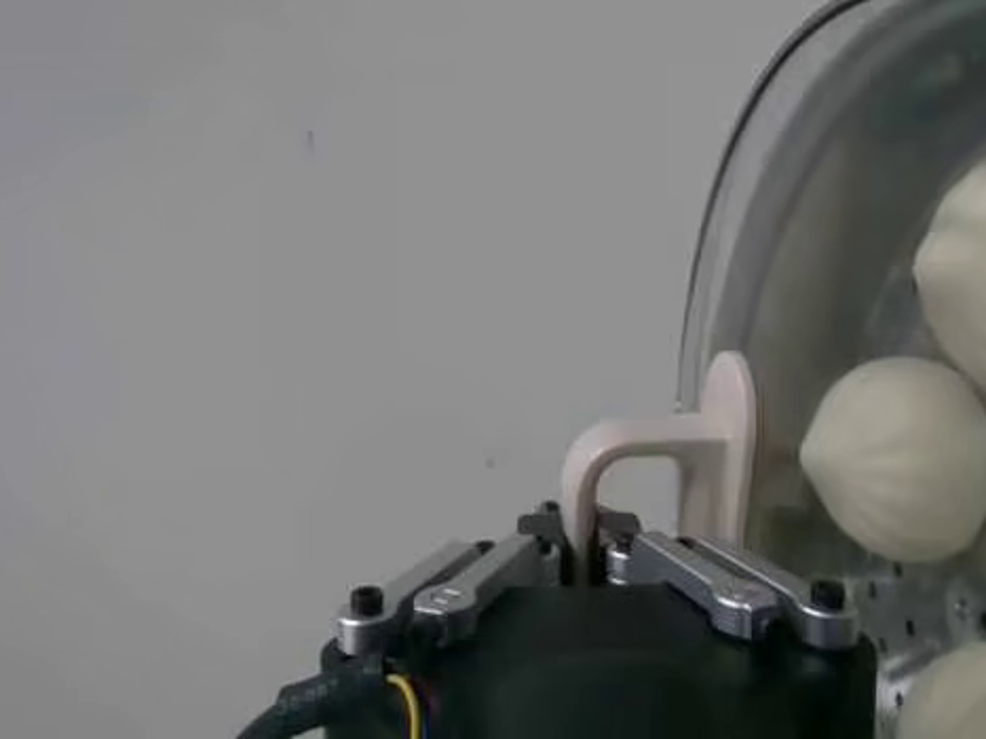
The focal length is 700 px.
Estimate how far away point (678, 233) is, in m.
0.501
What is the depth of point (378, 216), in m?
0.487
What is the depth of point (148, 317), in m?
0.490
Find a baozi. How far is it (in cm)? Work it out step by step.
Location: (896, 450)
Edge pixels: (897, 357), (897, 558)
Span in pixels = 558 - 357 = 201 px
Physical span: about 7.4 cm
Distance from the camera = focal length * physical span / span in pixels = 700 * 7.4 / 201 = 25.8 cm
